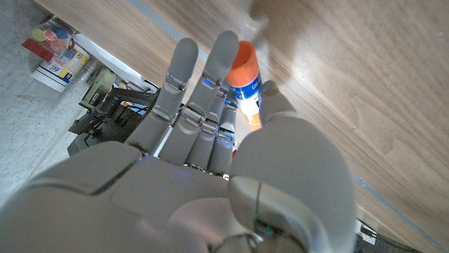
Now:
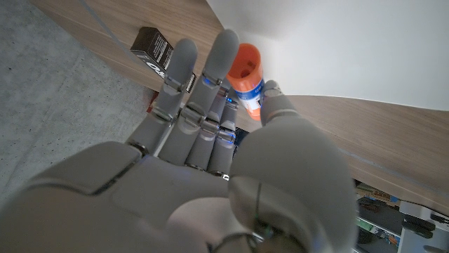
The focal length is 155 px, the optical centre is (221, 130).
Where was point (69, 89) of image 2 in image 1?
out of view
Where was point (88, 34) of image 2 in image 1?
out of view
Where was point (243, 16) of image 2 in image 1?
out of view
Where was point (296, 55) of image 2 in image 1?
out of view
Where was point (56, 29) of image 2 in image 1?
out of view
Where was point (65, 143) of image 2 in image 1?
out of view
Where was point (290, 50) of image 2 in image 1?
out of view
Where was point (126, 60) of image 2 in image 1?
out of view
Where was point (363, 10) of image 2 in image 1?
out of view
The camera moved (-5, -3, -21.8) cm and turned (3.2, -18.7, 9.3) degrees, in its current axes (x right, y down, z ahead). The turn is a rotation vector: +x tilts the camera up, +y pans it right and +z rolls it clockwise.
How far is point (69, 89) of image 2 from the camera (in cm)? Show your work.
Same point in image 1: out of view, so can't triangulate
Estimated depth ≈ 53.5 cm
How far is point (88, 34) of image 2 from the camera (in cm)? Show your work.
Same point in image 1: out of view, so can't triangulate
Estimated depth ≈ 40.6 cm
